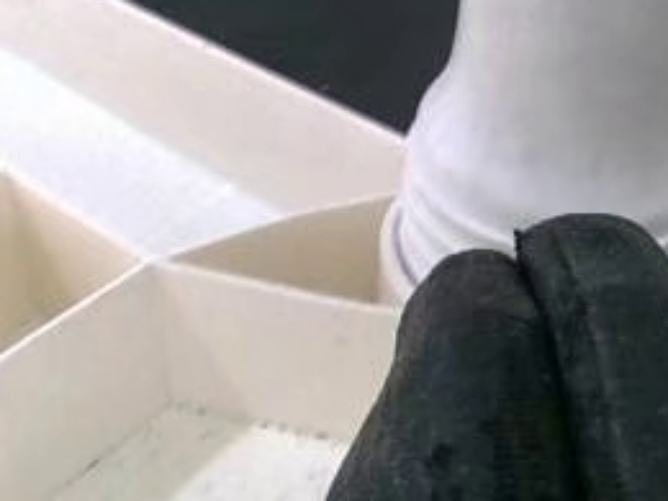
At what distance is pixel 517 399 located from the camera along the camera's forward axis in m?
0.07

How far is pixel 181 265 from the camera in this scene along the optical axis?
0.525 feet

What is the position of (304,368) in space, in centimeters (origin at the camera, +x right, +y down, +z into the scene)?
(-0.4, 1.8, 15.9)

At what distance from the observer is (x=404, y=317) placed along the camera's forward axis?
0.09m

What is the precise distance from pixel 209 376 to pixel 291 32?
138 mm

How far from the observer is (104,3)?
0.23m

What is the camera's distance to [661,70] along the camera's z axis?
0.431ft

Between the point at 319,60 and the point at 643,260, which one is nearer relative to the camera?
the point at 643,260

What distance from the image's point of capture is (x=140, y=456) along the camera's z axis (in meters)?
0.16

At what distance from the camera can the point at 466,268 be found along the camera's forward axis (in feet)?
0.29

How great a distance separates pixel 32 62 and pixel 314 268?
0.371 ft

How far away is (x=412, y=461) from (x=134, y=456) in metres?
0.10

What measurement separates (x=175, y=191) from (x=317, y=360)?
0.07 metres

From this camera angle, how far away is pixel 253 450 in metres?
0.16

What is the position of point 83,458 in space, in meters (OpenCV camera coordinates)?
(-0.036, 0.031, 0.161)

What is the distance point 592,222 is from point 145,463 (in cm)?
9.7

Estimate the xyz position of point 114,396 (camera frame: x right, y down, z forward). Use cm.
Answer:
(-3.2, 2.2, 16.3)

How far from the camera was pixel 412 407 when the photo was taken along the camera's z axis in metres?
0.07
